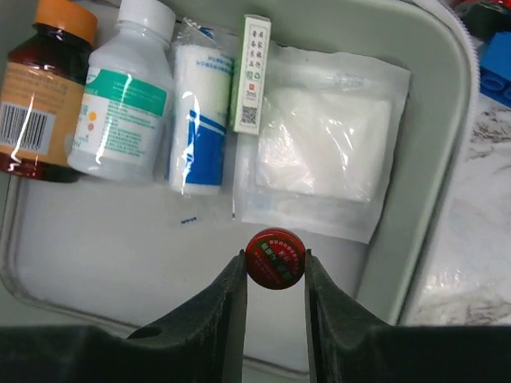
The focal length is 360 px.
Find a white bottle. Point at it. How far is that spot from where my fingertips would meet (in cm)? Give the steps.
Where the fingertips would meet: pixel (276, 265), depth ≈ 14.9 cm
White bottle: pixel (127, 98), depth ≈ 18.3 cm
Ahead = object depth - fingertip depth = 18.3 - 14.9 = 3.4 cm
Right of the fingertips ≈ -7.9 cm
Down from the fingertips ≈ -8.2 cm
Straight-line distance = √(ahead² + right² + down²) = √(3.4² + (-7.9)² + (-8.2)²) = 11.9 cm
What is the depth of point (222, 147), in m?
0.207
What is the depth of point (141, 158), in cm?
19.5
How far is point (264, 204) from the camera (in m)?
0.223
